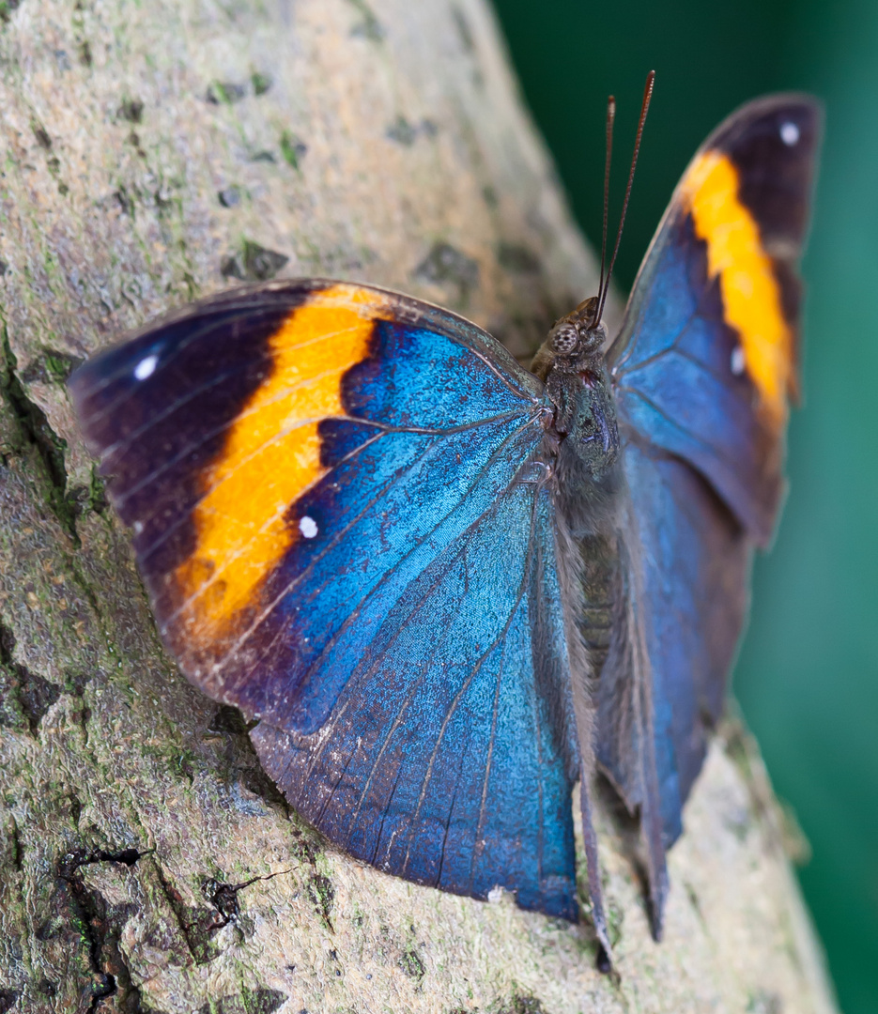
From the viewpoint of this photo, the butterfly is 0.108 metres away.
